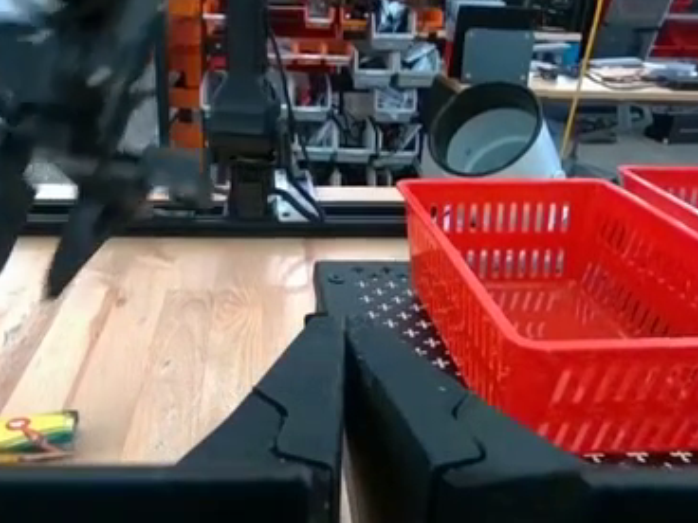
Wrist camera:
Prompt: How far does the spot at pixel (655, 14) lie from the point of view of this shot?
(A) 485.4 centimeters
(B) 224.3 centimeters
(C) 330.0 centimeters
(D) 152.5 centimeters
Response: (C) 330.0 centimeters

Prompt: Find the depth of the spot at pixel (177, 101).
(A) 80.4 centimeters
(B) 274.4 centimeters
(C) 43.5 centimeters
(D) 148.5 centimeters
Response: (B) 274.4 centimeters

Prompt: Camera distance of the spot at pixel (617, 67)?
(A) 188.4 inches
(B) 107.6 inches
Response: (B) 107.6 inches

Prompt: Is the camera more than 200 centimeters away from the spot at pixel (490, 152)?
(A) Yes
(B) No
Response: (B) No

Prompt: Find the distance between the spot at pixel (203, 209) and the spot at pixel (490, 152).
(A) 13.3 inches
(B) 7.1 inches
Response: (A) 13.3 inches

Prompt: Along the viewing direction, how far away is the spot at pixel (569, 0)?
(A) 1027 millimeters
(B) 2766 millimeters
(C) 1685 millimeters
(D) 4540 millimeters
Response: (D) 4540 millimeters

